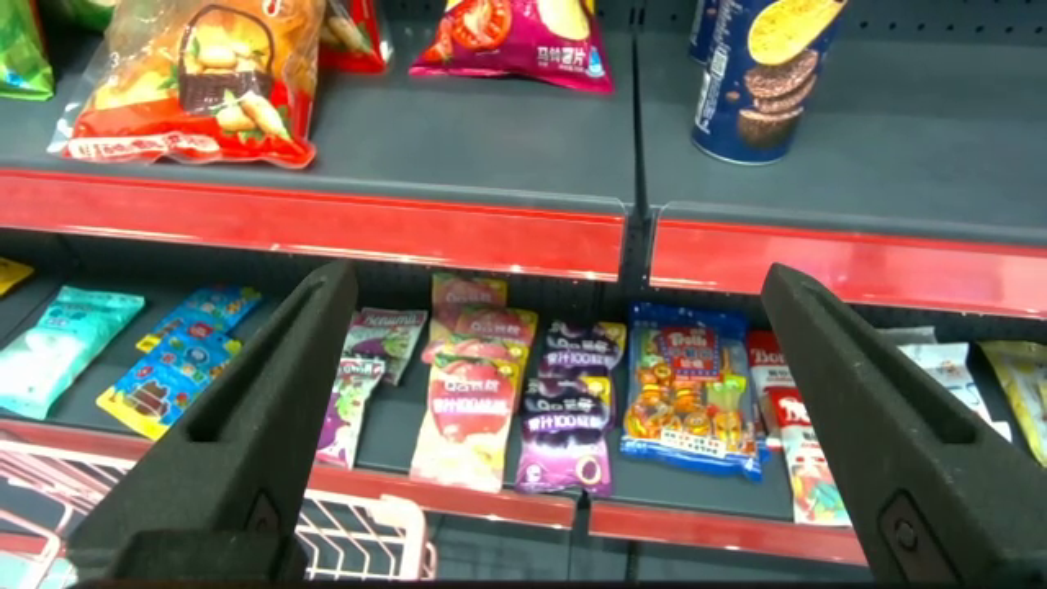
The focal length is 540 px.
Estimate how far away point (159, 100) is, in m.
0.363
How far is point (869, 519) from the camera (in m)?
0.090
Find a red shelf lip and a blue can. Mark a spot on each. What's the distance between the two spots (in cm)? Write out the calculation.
Red shelf lip: at (543, 242), depth ≈ 33.3 cm
Blue can: at (758, 84), depth ≈ 32.8 cm
Gap across the image ≈ 16.2 cm
Depth gap = 33.3 − 32.8 = 0.5 cm
Distance = √(gap across the image² + depth gap²) = √(16.2² + 0.5²) = 16.2 cm
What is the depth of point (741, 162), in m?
0.363
